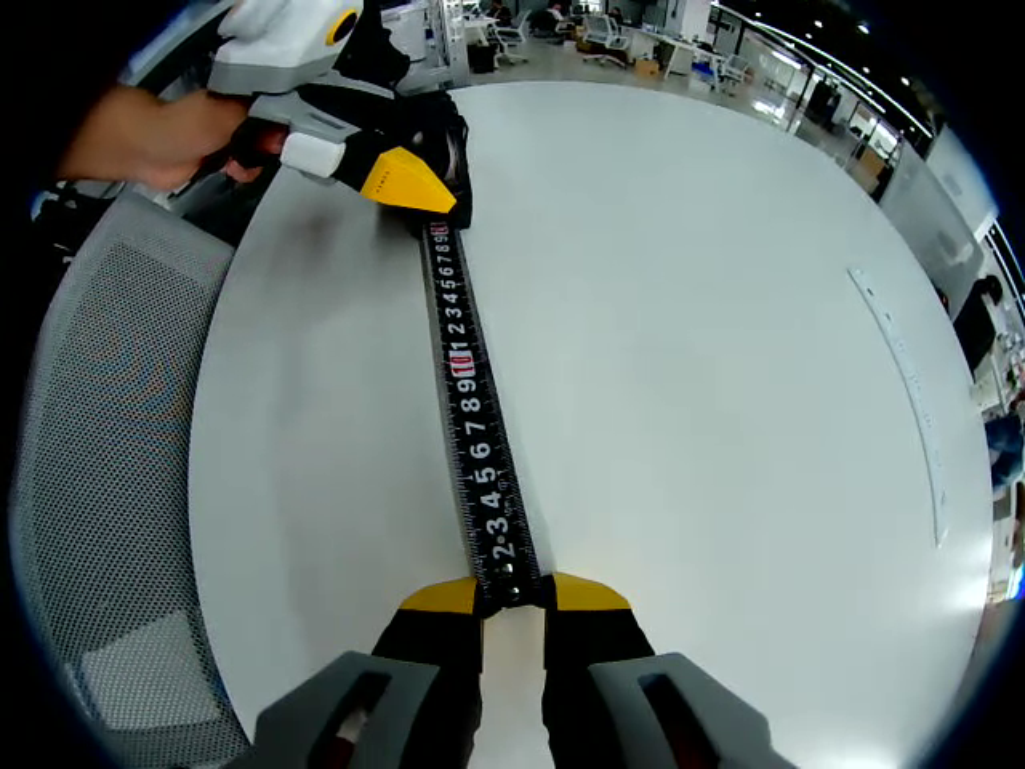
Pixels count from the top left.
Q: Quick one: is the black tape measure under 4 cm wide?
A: yep
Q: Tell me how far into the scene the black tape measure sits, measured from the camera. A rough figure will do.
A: around 11 cm
